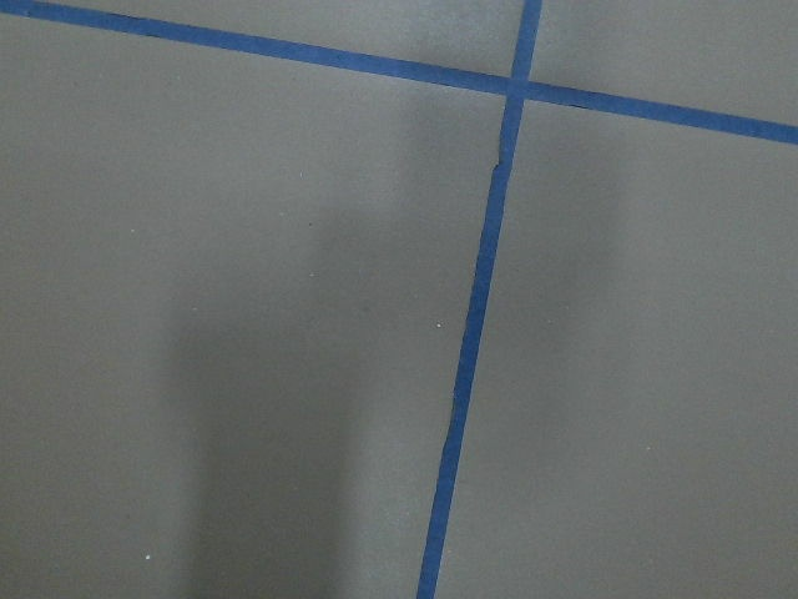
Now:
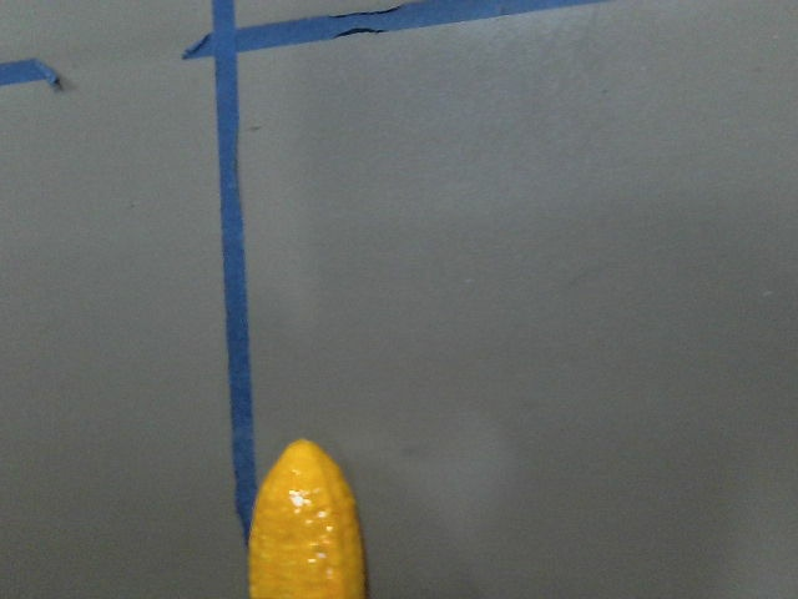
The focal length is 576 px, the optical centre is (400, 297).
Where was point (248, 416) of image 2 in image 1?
out of view
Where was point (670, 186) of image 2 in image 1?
[101, 152]
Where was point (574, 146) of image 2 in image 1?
[51, 112]
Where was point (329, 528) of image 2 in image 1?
out of view
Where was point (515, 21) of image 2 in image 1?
[34, 22]
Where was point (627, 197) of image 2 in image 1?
[75, 153]
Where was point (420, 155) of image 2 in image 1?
out of view
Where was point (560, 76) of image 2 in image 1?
[53, 65]
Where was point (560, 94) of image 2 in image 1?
[50, 76]
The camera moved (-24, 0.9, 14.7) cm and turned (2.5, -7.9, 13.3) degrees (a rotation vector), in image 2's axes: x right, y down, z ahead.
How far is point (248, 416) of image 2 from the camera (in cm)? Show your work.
Match in image 1: out of view, so can't triangulate
Estimated depth ≈ 23.8 cm
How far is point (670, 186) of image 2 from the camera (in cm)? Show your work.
Match in image 1: (101, 152)
Lens distortion: small
Without the rotation = (101, 152) rotated by (-2.5, 7.9, -13.3) degrees = (177, 245)
Disparity in x = 177 - 670 = -493 px
Pixels from centre = 177 - 400 = -223 px
Depth = (focal length · move right - pixels from centre · move ahead) / disparity = (576 · (-24) - (-223) · 14.7) / (-493) = (-13824 - (-3278.1)) / (-493) = -10545.9 / (-493) = 21.4 cm
